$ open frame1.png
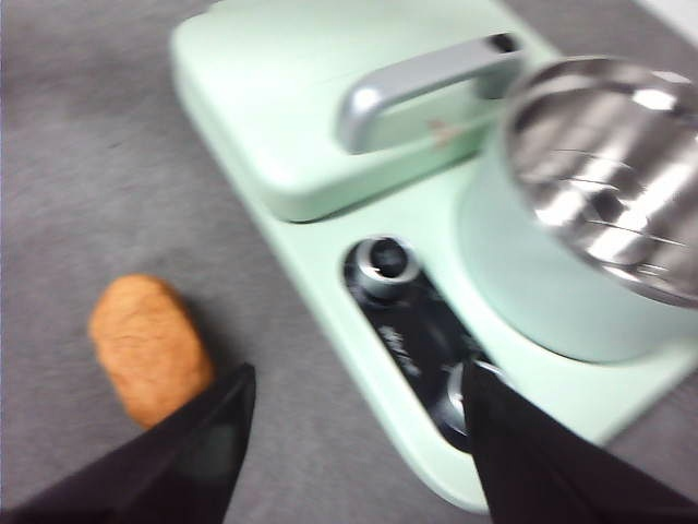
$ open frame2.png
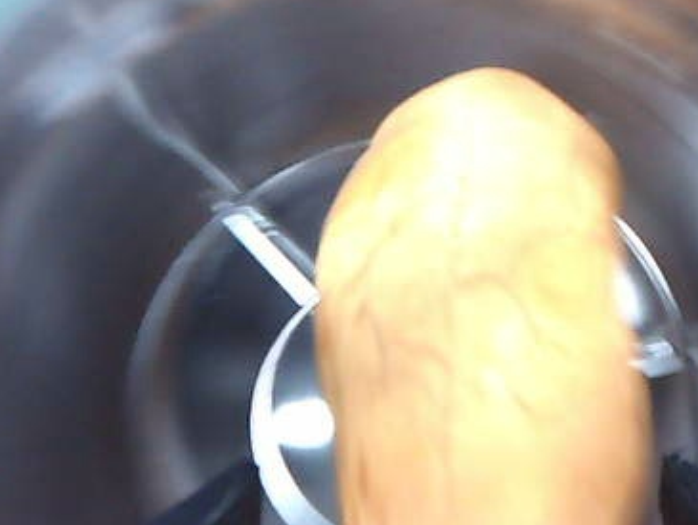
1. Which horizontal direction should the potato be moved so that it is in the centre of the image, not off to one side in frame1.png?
right
